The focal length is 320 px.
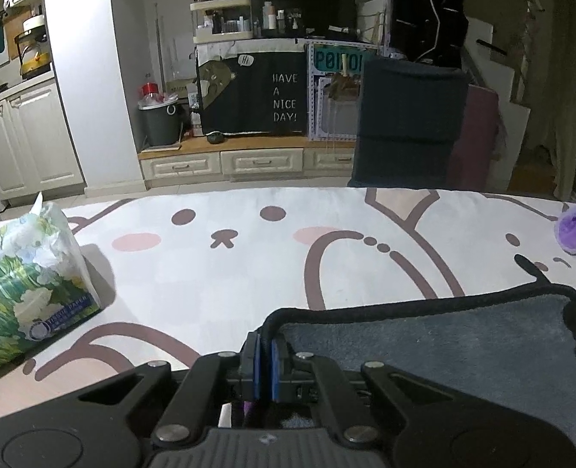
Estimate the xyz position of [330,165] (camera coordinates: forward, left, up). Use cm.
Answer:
(189.6, -25.7, 41.5)

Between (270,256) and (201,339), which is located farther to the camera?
(270,256)

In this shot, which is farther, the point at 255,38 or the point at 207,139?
the point at 207,139

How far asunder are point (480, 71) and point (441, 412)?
213.3 cm

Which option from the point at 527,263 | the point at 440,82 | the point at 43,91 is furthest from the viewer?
the point at 43,91

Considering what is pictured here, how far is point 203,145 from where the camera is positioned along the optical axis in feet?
5.92

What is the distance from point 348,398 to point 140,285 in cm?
20.5

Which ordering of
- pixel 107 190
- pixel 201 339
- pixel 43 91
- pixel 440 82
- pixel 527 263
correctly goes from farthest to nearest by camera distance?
1. pixel 107 190
2. pixel 43 91
3. pixel 440 82
4. pixel 527 263
5. pixel 201 339

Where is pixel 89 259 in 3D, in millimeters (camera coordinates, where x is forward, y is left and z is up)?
(253, 182, -20)

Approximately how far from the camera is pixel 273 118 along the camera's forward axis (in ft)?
5.86

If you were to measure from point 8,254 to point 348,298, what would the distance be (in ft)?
0.79

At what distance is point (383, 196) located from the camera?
1.105 feet

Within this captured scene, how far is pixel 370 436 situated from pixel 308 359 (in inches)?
1.93

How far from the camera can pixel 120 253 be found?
26.0 cm

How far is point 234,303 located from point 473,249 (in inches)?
8.89

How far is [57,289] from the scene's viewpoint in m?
0.17

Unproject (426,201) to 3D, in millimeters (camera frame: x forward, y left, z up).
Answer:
(333, -154, 38)

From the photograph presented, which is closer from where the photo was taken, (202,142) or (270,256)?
(270,256)

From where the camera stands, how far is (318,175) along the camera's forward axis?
193.0cm

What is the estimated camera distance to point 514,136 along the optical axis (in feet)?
5.86

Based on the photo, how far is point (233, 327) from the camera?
20.1 centimetres

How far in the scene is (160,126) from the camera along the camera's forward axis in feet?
5.66

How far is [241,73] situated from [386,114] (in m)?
1.06
